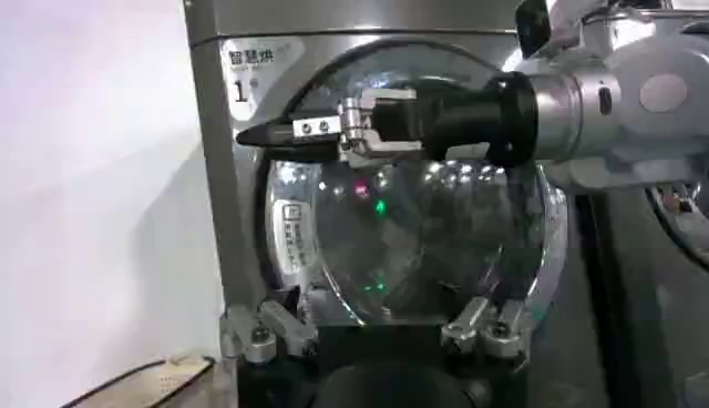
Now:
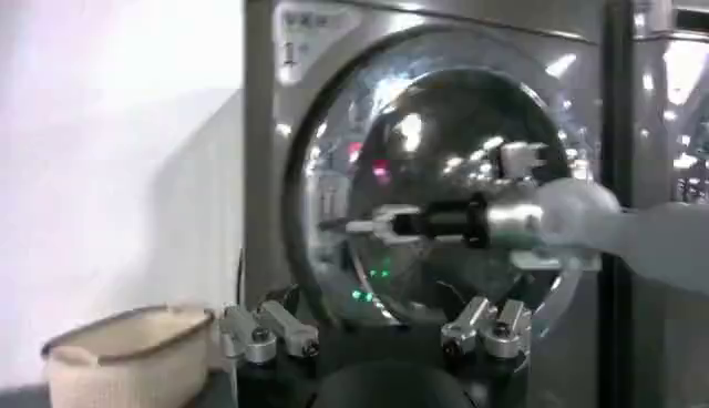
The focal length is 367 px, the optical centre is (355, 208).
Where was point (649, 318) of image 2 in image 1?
[642, 291]
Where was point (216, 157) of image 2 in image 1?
[194, 202]
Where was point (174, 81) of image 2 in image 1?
[141, 134]
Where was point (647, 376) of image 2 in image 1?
[652, 349]
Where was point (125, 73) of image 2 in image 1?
[92, 134]
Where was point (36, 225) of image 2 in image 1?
[18, 300]
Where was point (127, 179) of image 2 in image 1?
[107, 238]
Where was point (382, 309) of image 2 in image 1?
hidden
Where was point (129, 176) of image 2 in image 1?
[108, 235]
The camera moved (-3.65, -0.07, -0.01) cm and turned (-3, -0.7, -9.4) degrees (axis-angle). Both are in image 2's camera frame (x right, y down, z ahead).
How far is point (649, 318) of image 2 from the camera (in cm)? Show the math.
Match in image 1: (642, 291)
Lens distortion: small
Without the rotation = (642, 291) rotated by (3, 0.7, 9.4) degrees = (629, 317)
Disparity in x = 629 - 649 = -20 px
Pixels from centre = 629 - 355 = 274 px
Depth = (focal length * move right - pixels from centre * move ahead) / disparity = (367 * (-3.65) - 274 * (-0.01)) / (-20) = (-1339.55 - (-2.74)) / (-20) = -1336.81 / (-20) = 66.8 cm
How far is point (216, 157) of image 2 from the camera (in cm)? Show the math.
Match in image 1: (194, 202)
Lens distortion: small
Without the rotation = (194, 202) rotated by (3, 0.7, 9.4) degrees = (203, 157)
Disparity in x = 203 - 216 = -13 px
Pixels from centre = 203 - 355 = -152 px
Depth = (focal length * move right - pixels from centre * move ahead) / disparity = (367 * (-3.65) - (-152) * (-0.01)) / (-13) = (-1339.55 - 1.52) / (-13) = -1341.07 / (-13) = 103.2 cm
